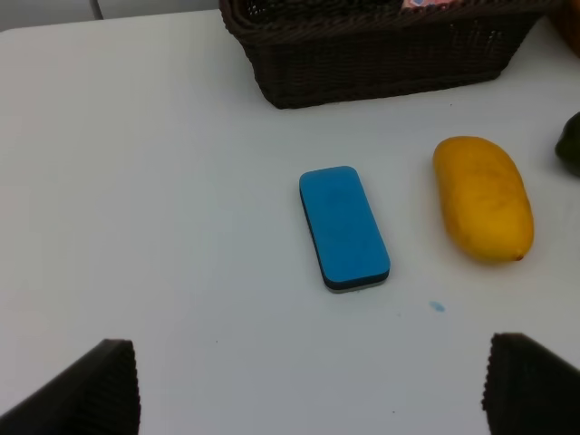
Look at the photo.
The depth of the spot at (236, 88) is 54 centimeters.
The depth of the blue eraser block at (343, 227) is 42 centimeters.
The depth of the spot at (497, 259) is 38 centimeters.
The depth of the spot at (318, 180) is 45 centimeters.
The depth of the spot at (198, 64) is 56 centimeters.
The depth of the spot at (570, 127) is 44 centimeters.
